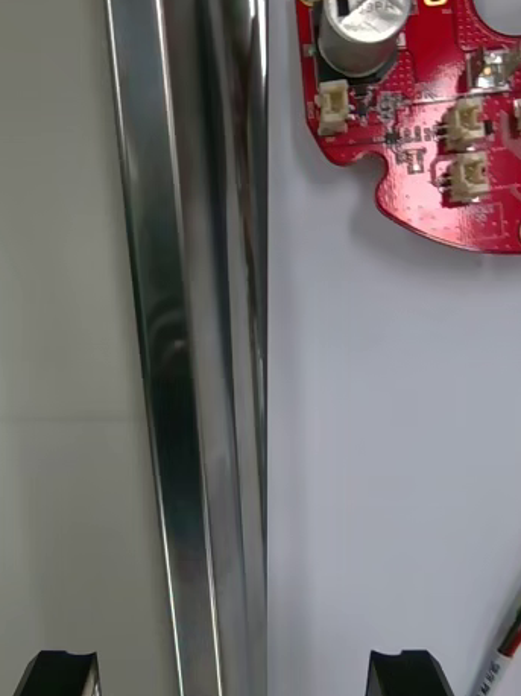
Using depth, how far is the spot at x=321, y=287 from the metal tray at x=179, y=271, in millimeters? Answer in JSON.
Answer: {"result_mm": 43}
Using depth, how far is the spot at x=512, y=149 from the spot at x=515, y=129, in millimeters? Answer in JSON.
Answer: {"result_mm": 4}
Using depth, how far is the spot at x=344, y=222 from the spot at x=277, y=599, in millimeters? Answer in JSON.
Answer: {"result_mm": 102}
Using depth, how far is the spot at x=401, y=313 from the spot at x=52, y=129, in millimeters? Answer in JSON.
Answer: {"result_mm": 94}
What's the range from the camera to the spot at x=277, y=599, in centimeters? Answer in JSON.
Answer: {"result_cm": 16.2}
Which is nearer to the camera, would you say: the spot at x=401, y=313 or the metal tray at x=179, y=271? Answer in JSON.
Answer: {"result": "metal tray at x=179, y=271"}
